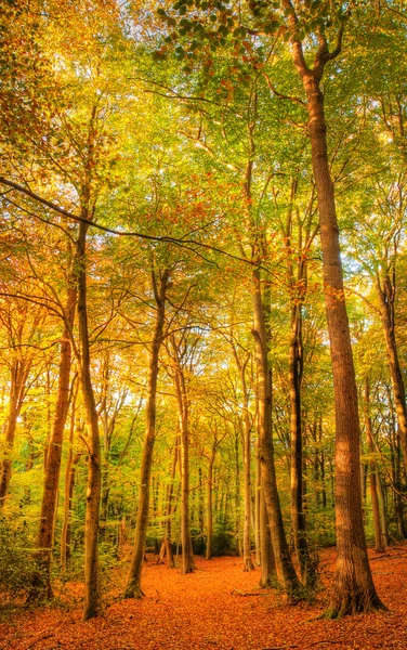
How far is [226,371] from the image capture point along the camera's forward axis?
800 inches

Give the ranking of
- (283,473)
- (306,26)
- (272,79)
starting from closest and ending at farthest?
(306,26), (272,79), (283,473)

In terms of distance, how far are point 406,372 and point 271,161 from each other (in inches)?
582

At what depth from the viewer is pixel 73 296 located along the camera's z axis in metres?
10.7

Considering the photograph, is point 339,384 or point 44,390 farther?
point 44,390

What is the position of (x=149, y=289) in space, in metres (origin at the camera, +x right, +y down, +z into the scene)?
(-1.84, -1.21, 13.16)

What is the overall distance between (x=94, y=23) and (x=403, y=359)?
707 inches

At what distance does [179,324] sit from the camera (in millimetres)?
15219

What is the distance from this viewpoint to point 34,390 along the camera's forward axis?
13961 mm

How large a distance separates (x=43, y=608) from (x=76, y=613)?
0.97 m

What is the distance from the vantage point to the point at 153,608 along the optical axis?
8.41m

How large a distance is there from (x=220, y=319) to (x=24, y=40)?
1065 centimetres

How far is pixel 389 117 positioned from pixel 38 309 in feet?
42.5

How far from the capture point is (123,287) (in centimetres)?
1101

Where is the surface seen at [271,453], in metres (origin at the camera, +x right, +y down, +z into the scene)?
(1.64, 3.12, 9.30)

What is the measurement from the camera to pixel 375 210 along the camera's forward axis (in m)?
13.2

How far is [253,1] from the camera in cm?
344

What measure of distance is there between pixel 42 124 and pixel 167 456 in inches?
952

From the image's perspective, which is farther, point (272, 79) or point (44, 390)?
point (44, 390)

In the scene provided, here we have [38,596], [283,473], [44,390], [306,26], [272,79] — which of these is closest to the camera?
[306,26]

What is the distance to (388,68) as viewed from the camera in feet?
29.0

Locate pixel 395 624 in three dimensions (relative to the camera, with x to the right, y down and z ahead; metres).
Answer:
(2.39, 3.72, 4.75)

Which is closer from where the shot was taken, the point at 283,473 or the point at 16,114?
the point at 16,114
